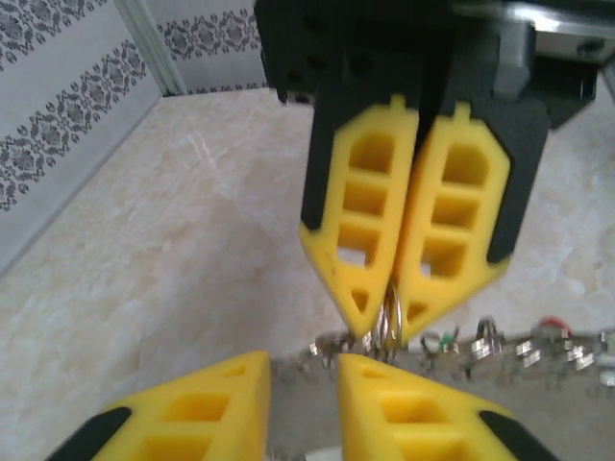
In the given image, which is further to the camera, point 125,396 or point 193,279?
point 193,279

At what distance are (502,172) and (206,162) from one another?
49.9 centimetres

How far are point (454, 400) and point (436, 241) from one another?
0.040 m

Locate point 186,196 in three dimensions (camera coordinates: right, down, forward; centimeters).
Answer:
(-15.2, -5.0, 50.2)

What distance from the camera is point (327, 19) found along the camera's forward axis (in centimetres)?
9.6

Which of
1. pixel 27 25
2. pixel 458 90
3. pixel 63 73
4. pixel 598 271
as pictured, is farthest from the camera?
pixel 63 73

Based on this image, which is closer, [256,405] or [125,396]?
[256,405]

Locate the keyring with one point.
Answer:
[391, 322]

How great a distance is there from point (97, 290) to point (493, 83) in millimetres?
445

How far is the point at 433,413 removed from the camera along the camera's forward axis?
0.068 metres

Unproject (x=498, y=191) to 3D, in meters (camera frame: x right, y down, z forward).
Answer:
(0.048, -0.010, 0.091)

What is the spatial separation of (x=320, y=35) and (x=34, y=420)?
40.1cm

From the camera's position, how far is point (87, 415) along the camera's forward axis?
32.4cm

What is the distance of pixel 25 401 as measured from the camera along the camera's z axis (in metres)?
0.347

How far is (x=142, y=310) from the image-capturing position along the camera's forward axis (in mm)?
388

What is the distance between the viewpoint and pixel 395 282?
99 millimetres

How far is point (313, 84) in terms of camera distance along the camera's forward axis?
12.5 centimetres

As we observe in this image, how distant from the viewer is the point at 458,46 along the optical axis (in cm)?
8.9
